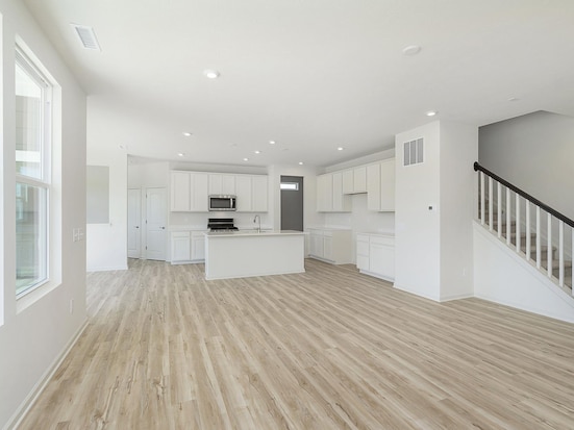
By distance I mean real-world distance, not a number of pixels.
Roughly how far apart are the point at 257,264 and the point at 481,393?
4521 millimetres

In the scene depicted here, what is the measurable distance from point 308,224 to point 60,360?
6.86 meters

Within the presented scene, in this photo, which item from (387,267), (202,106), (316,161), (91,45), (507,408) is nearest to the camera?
(507,408)

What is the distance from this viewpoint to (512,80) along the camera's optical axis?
3.04 m

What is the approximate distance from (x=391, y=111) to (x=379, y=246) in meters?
2.87

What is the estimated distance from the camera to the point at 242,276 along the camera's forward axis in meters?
5.99

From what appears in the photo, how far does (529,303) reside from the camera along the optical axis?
3980 mm

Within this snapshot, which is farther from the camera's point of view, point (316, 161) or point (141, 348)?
point (316, 161)

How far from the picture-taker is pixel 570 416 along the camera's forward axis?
6.20 ft

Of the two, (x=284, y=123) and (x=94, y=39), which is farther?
(x=284, y=123)

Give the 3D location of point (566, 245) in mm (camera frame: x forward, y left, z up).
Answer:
(4505, -4311, -467)

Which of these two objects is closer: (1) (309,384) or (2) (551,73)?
(1) (309,384)

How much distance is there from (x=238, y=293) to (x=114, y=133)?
11.9 ft

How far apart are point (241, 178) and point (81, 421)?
22.3 feet

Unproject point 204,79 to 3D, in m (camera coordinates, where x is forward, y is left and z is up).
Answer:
(3.04, 0.88, 1.44)

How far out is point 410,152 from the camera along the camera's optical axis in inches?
192

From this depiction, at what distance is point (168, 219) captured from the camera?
7.68m

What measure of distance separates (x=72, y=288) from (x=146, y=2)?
8.88 ft

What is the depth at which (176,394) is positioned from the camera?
6.78 ft

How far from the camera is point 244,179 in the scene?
26.9 ft

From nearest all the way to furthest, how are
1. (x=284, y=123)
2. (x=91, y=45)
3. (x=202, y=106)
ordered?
1. (x=91, y=45)
2. (x=202, y=106)
3. (x=284, y=123)

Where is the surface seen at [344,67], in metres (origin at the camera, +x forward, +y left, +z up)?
(2.78, -0.55, 1.43)

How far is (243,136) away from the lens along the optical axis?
534 centimetres
